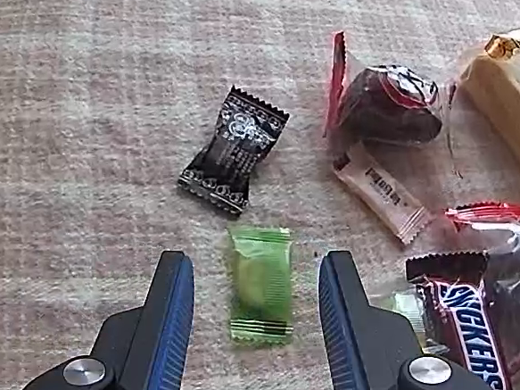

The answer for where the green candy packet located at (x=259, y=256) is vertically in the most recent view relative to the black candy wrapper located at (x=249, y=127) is down.
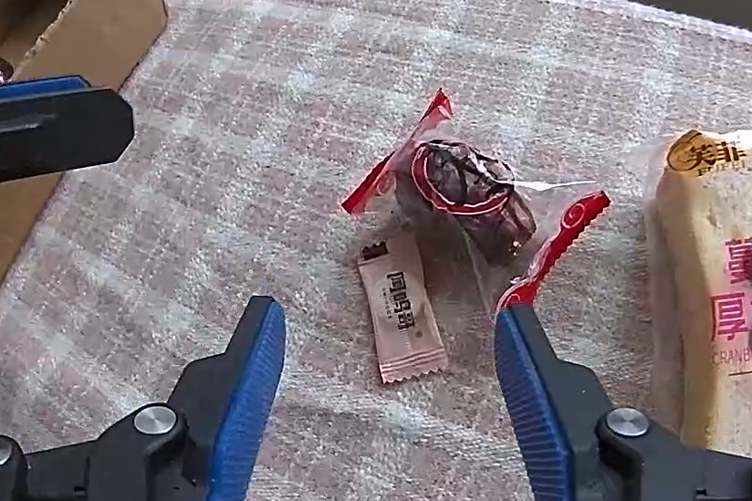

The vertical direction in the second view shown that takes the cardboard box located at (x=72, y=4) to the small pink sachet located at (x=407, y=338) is down.
